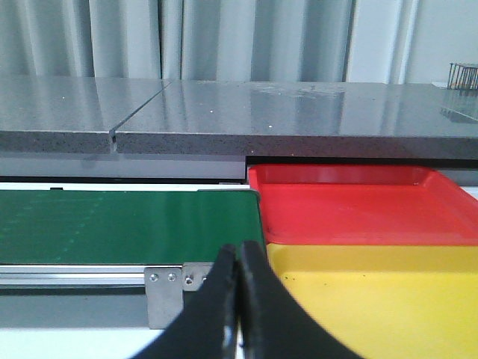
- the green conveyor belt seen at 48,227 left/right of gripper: left
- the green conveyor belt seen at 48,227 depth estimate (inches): 15
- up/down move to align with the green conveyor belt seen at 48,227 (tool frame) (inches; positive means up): -5
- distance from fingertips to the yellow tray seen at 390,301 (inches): 13
